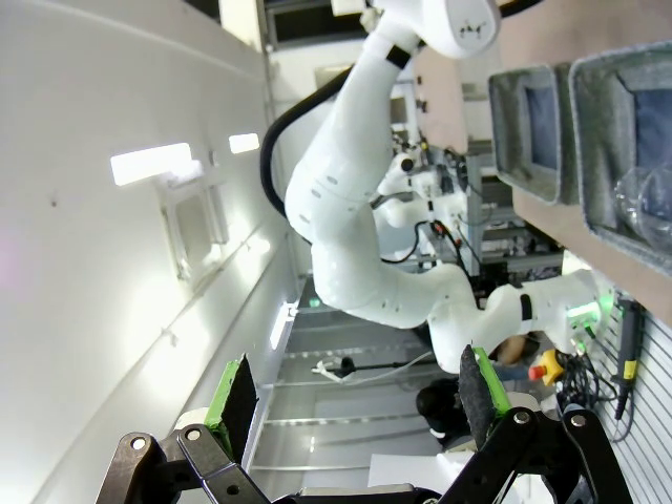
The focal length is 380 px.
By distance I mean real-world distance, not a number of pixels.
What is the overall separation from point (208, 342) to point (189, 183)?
1272 millimetres

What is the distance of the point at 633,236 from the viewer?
375mm

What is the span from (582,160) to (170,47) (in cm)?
317.2

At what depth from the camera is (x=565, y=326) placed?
731 millimetres

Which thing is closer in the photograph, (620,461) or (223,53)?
(620,461)

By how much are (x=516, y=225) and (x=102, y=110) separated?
2.448 meters

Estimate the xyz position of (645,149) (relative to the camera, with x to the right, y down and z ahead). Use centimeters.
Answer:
(38.5, -13.8, 34.5)

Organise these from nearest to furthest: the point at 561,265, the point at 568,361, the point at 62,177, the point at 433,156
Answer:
the point at 568,361 → the point at 62,177 → the point at 561,265 → the point at 433,156

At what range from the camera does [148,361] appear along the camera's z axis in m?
2.082

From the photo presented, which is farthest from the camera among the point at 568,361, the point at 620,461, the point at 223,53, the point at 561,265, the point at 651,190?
the point at 223,53

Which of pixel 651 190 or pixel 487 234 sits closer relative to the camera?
pixel 651 190

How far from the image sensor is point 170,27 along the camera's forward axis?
257.0 centimetres

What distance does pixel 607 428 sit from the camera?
65.6 centimetres

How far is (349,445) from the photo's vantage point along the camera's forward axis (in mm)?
3621

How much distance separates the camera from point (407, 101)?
5.344m

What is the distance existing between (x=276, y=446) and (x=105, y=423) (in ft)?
7.953

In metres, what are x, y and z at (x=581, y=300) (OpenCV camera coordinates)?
(0.544, 0.086, 0.718)

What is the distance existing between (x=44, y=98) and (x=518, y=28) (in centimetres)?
194.3

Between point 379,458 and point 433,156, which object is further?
point 433,156

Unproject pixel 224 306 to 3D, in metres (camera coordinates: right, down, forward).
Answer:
(-0.944, 0.387, 3.243)

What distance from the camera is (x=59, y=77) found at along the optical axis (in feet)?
4.708

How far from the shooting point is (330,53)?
5.303 metres

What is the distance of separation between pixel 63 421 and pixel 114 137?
161.1cm
